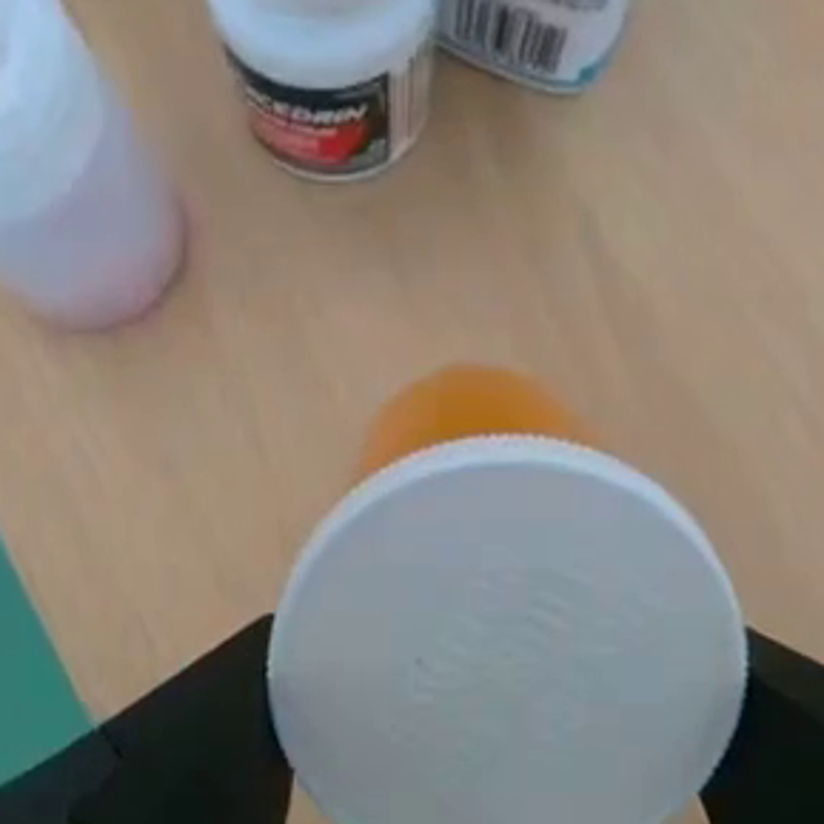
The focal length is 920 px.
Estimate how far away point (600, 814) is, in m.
0.090
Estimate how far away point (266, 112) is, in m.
0.148
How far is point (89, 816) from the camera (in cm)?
6.0
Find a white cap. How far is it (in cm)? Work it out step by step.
Position in the image: (508, 640)
Edge pixels: (269, 660), (742, 660)
Size in the image = 742 − 269 = 473 px
True size ≈ 4.5 cm
Distance from the camera = focal length × true size ÷ size in the image = 920 × 4.5 ÷ 473 = 8.8 cm
